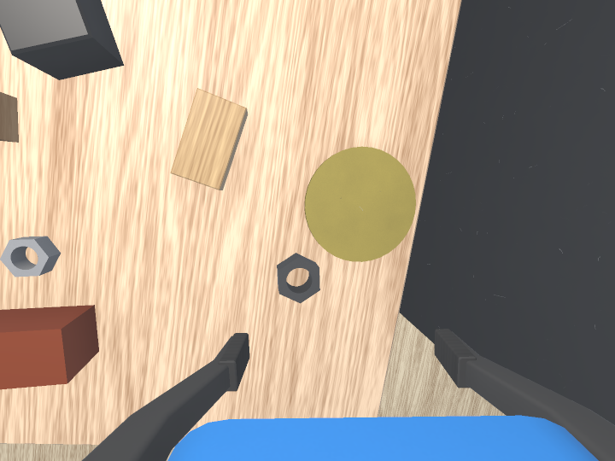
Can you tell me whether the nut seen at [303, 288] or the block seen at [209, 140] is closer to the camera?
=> It's the block.
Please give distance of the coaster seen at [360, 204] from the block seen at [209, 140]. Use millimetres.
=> Approximately 123 mm.
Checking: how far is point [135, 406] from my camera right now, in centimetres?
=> Point [135, 406] sits about 25 cm away.
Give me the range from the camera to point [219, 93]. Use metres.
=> I'd estimate 0.23 m.
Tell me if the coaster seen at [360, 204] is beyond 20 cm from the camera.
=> yes
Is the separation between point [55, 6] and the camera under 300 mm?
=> yes
